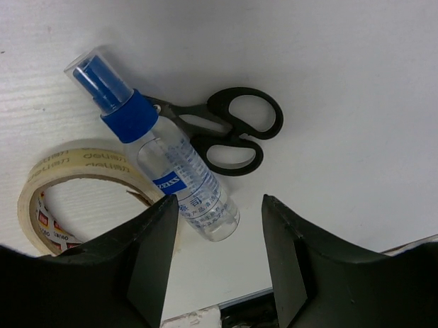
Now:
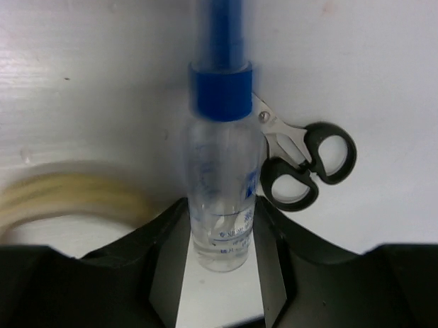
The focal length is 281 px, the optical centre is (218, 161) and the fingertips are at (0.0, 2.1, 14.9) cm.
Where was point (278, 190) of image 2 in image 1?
[222, 160]
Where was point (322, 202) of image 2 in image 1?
[270, 157]
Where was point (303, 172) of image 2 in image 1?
[230, 138]
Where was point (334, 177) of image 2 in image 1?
[272, 130]
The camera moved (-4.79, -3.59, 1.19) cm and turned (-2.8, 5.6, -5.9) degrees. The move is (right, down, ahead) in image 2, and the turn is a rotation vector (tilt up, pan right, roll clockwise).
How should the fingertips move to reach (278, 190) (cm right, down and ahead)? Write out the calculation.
Match in image 1: (222, 160)
Lens distortion: small
Without the rotation = (222, 160) rotated by (2.8, -5.6, 5.9) degrees = (195, 145)
Parallax in x = 195 - 278 = -83 px
Pixels from centre = 195 - 218 = -23 px
Depth = (focal length · move right - pixels from centre · move ahead) / parallax = (281 · (-4.79) - (-23) · 1.19) / (-83) = (-1345.99 - (-27.37)) / (-83) = -1318.62 / (-83) = 15.9 cm
Right of the camera = (x - centre x) · depth / focal length = (278 - 218) · 15.9 / 281 = 3.4 cm
Down from the camera = (y - centre y) · depth / focal length = (190 - 161) · 15.9 / 281 = 1.6 cm
Offset = (right, down, depth) - fingertips = (3.4, 1.6, 15.9) - (0.0, 2.1, 14.9) = (3.4, -0.5, 1.0) cm
Between the fingers? maybe
